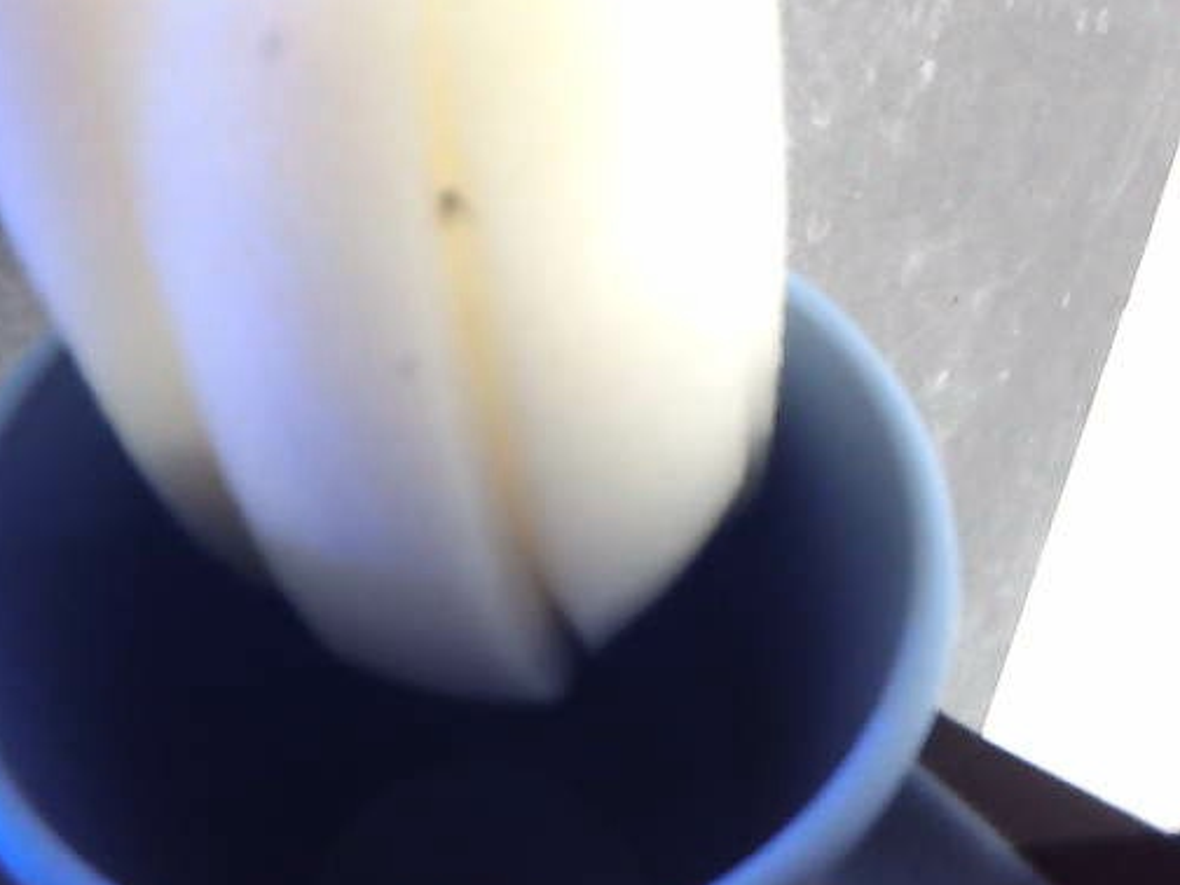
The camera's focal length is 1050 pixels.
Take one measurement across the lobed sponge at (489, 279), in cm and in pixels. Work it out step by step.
Real span ≈ 5.7 cm
Edges: (33, 279), (783, 279)
Span in pixels = 783 - 33 = 750 px
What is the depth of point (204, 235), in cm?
6.7
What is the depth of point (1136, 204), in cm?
59.2
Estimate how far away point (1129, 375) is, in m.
0.654
